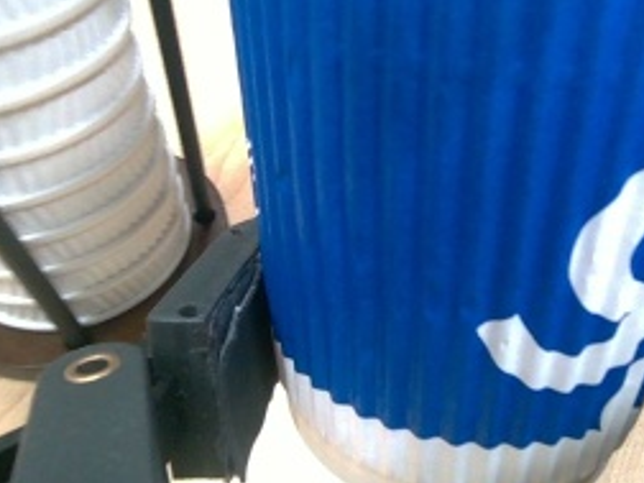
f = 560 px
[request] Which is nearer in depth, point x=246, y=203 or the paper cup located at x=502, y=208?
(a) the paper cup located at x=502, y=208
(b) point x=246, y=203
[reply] a
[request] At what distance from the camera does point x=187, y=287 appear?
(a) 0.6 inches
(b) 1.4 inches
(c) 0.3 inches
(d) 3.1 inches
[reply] d
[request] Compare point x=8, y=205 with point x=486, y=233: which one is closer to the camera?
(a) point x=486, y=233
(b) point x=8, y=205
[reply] a
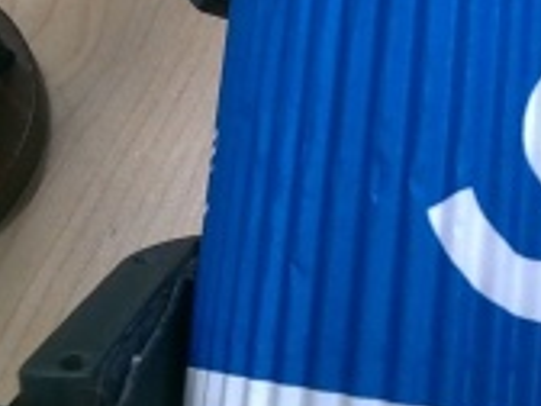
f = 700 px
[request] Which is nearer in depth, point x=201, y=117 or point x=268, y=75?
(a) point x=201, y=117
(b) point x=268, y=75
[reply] b
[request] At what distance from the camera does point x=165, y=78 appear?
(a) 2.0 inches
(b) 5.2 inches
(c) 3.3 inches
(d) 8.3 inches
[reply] d
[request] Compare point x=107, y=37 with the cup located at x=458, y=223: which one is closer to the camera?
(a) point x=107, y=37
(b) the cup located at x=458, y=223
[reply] b
